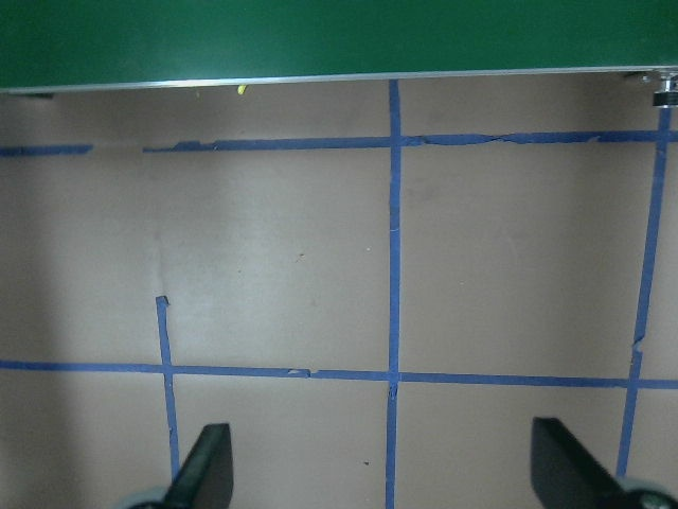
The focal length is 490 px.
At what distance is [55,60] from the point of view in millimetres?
384

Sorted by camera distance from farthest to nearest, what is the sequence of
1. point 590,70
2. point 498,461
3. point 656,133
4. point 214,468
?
point 498,461 > point 656,133 > point 590,70 > point 214,468

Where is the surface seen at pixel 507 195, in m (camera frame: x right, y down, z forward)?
(0.156, -0.055, 0.465)

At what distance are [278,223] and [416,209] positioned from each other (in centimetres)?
13.6

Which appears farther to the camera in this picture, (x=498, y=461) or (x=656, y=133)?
(x=498, y=461)

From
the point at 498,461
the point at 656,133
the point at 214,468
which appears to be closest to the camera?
the point at 214,468

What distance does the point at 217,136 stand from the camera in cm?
46.9

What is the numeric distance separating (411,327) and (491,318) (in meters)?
0.080

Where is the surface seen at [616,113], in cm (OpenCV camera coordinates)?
(24.8, -12.7, 44.4)

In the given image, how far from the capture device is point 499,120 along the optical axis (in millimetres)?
451

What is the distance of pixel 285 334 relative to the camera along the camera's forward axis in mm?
509

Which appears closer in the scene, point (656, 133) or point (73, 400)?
point (656, 133)

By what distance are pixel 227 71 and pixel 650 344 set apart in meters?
0.472

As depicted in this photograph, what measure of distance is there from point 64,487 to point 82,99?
0.435 meters

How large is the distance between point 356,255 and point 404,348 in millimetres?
109

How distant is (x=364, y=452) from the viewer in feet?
1.747

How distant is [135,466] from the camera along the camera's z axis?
0.553m

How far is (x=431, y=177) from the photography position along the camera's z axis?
18.34 inches

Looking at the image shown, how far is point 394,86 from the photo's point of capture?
450 mm

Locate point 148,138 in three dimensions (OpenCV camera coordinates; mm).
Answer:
(-188, -111, 474)

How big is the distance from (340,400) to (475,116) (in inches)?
12.46

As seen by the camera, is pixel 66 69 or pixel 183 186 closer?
pixel 66 69

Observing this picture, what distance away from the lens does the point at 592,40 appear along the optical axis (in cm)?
36.5
